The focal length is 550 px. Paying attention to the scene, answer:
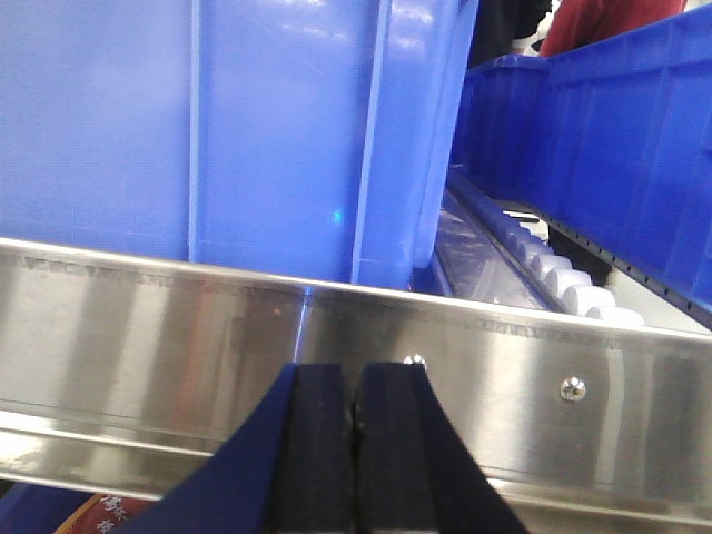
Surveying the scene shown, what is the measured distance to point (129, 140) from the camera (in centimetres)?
21.9

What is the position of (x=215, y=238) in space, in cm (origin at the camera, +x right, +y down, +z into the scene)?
(-5.2, -0.1, 23.1)

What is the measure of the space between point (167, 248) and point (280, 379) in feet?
0.47

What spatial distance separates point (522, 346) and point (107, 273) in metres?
0.17

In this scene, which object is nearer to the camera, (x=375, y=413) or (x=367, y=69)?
(x=375, y=413)

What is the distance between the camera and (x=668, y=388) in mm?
210

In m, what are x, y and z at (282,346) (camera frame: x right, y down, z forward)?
(-0.022, 0.041, 0.212)

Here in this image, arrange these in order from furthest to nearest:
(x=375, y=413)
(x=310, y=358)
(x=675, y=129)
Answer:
(x=675, y=129)
(x=310, y=358)
(x=375, y=413)

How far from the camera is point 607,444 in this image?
214 mm

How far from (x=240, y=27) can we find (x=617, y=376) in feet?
0.64

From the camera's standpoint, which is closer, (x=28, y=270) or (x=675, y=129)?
(x=28, y=270)

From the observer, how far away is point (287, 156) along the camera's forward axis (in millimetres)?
221

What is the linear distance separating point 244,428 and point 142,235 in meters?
0.16

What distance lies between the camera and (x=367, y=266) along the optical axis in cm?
23.5

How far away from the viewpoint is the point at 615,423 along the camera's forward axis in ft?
0.70

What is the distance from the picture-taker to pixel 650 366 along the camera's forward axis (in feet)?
0.69

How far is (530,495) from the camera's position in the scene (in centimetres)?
21.5

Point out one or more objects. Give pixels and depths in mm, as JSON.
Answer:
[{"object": "steel rail", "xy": [500, 378], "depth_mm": 214}, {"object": "blue crate", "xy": [223, 122], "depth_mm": 215}]
